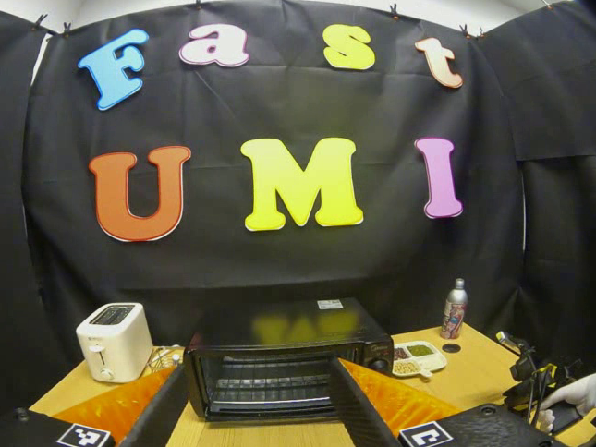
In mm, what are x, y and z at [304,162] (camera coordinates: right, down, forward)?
(20, -191, 792)

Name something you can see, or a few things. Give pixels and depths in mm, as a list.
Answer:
- white toaster (115, 342): 435 mm
- black electric oven (288, 356): 372 mm

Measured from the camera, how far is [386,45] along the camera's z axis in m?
0.852

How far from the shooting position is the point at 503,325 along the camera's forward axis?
849mm

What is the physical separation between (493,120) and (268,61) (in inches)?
32.62

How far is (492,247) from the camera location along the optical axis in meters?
0.865

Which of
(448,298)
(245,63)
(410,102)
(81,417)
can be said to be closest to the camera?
(81,417)

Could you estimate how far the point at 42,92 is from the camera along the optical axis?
23.01 inches

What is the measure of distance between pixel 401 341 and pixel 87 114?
1.137 meters

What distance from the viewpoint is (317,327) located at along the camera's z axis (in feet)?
1.443

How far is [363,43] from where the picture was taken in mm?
832

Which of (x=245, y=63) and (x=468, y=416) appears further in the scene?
(x=245, y=63)

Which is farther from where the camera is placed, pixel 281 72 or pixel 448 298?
pixel 281 72

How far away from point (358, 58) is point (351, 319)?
0.888 metres

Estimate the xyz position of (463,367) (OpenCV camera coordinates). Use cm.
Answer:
(38.4, 34.8, 51.0)

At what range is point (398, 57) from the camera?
33.66 inches

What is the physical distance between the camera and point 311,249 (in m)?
0.772

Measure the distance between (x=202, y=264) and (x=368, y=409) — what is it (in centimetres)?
68.1
